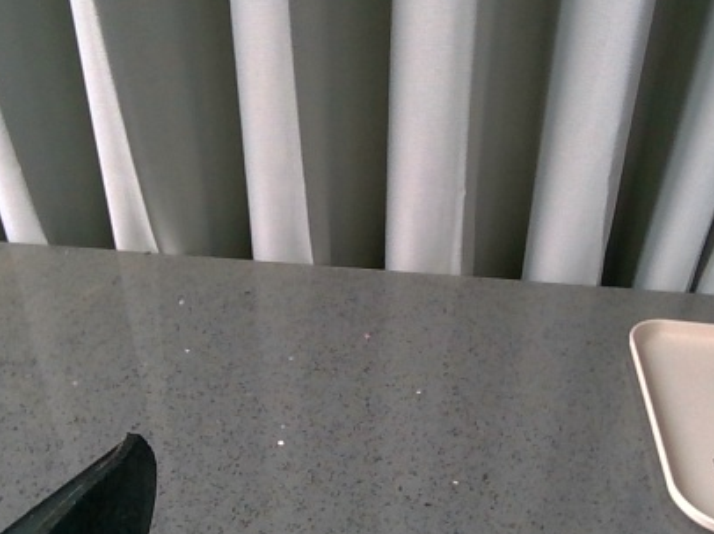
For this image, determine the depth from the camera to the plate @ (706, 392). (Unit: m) 0.506 m.
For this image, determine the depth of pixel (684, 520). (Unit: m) 0.396 m.
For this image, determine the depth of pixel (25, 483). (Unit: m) 0.420 m.
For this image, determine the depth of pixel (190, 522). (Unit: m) 0.392 m.
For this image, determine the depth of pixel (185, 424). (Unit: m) 0.470 m.
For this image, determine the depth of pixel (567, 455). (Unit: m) 0.445 m.
